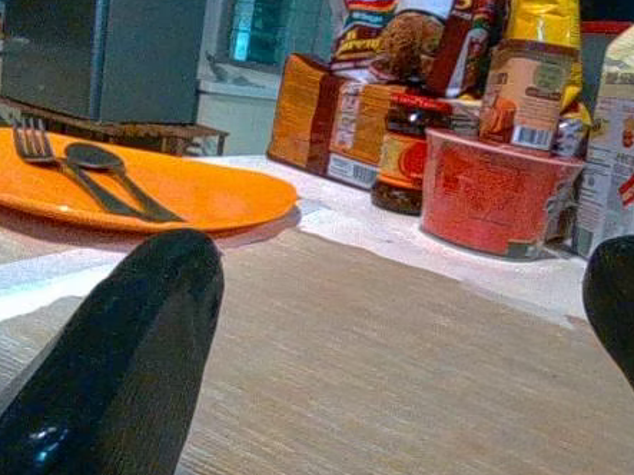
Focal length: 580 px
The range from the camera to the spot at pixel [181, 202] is 404 mm.
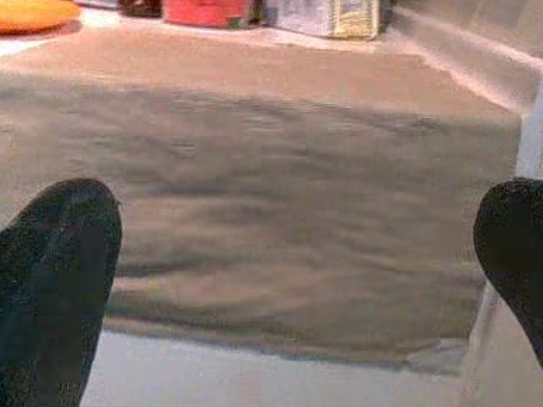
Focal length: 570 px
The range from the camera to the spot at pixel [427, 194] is 355 mm.
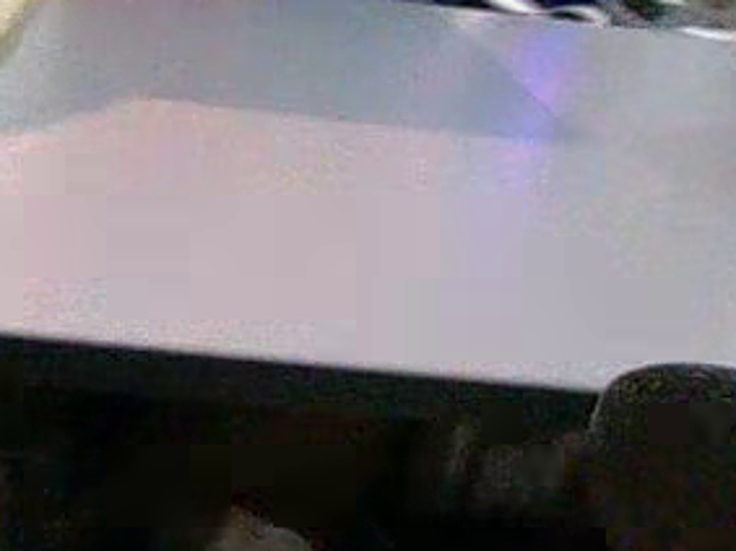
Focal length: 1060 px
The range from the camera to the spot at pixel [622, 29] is 1008 mm.
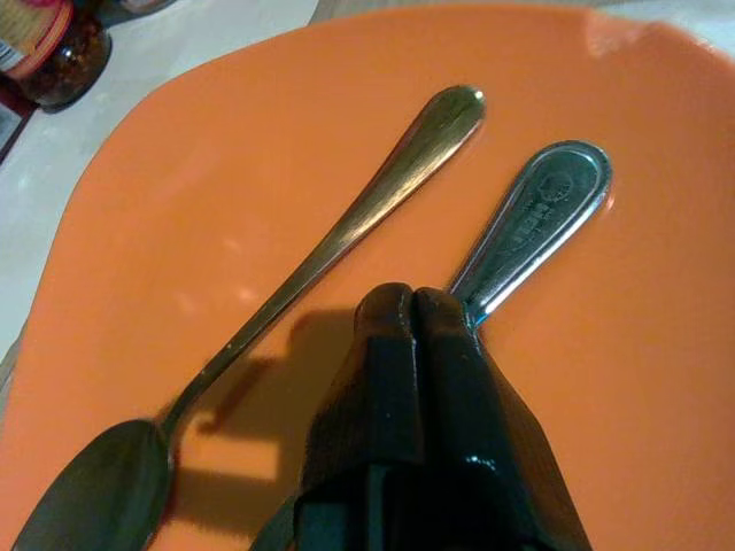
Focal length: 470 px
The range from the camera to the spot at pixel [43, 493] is 143 mm.
